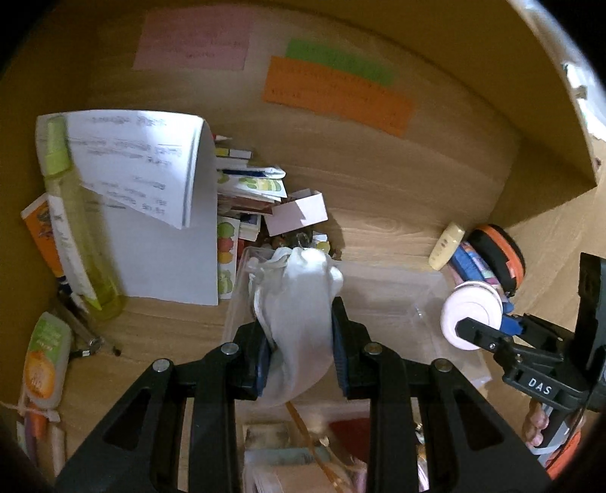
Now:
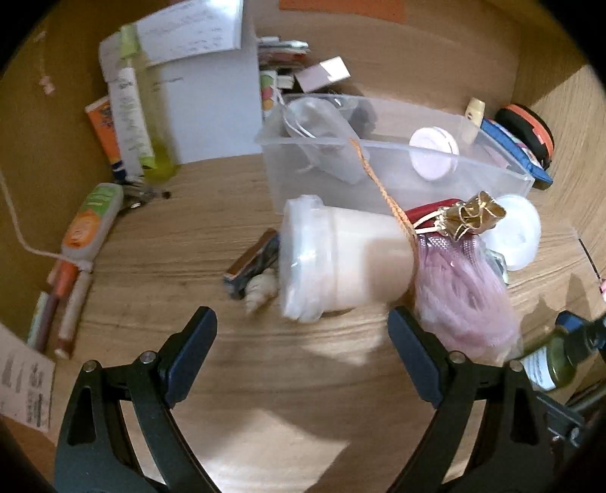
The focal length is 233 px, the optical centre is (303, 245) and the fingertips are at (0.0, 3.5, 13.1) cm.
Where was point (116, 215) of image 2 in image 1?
[68, 359]
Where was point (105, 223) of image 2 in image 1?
[60, 371]
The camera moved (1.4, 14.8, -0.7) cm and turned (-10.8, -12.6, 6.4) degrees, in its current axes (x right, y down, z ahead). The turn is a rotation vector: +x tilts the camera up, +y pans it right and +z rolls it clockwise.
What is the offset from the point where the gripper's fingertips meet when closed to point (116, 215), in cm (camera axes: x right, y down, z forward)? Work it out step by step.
In image 1: (68, 359)
Lens distortion: too large to triangulate
Depth ~ 19.9 cm
Right of the camera ~ -21.2 cm
Down from the camera ~ -3.4 cm
From the fingertips = (right, down, depth) - fingertips = (-21.2, -3.4, 19.9) - (0.0, 3.5, 13.1) = (-21.2, -6.9, 6.8) cm
Would closing now pinch that exact spot? no
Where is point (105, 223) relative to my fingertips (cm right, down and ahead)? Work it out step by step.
In image 1: (60, 371)
Lens distortion: too large to triangulate
Depth ~ 17.9 cm
Right of the camera ~ -20.8 cm
Down from the camera ~ -2.2 cm
From the fingertips = (right, down, depth) - fingertips = (-20.8, -2.2, 17.9) - (0.0, 3.5, 13.1) = (-20.8, -5.7, 4.8) cm
Would closing now pinch that exact spot? no
